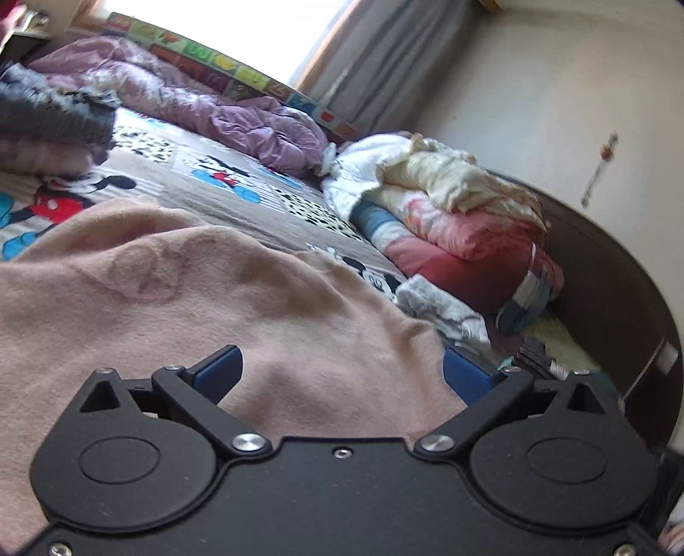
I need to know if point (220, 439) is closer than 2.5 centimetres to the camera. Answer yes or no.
no
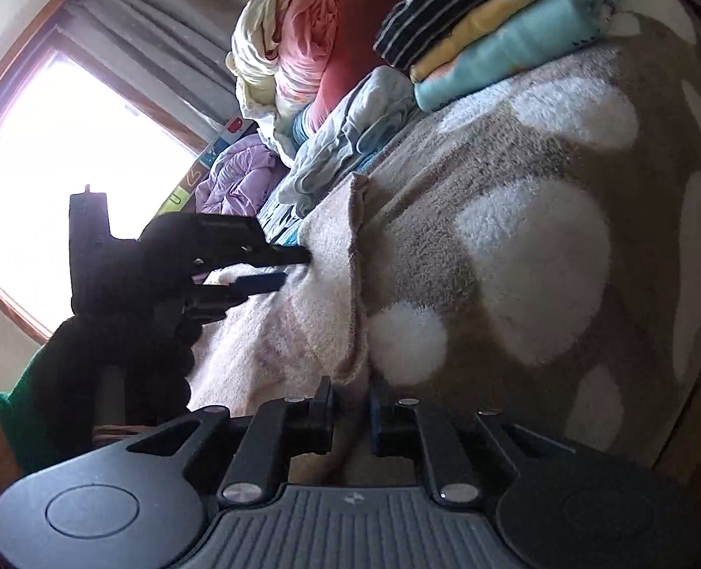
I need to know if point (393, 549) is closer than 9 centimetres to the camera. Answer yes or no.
yes
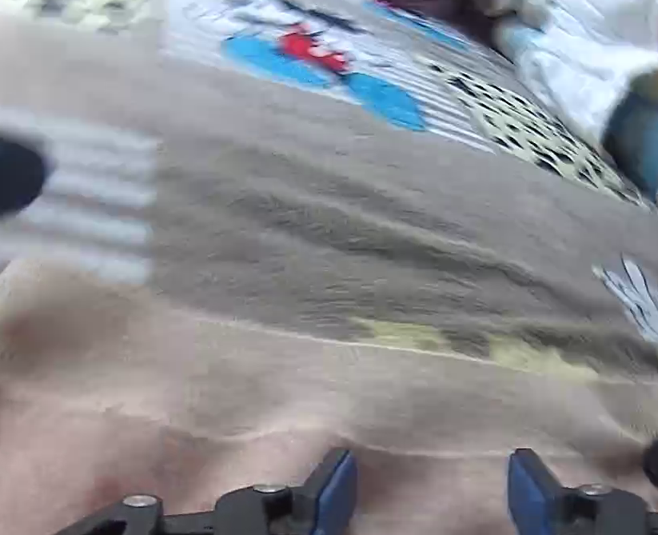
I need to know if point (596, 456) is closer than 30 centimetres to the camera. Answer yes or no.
yes
